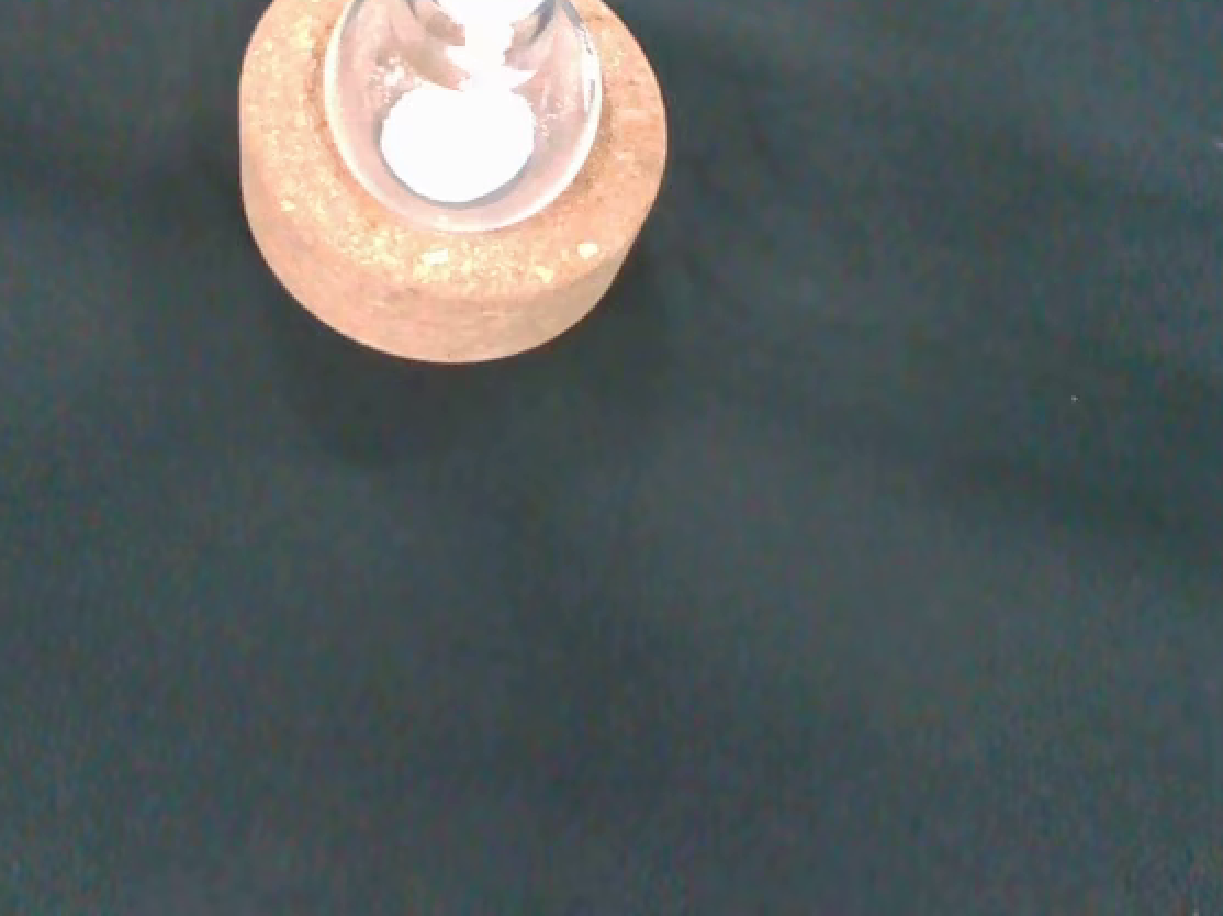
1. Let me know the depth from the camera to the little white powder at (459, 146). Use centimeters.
About 23.7cm
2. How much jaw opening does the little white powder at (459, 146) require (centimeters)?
About 2.8cm
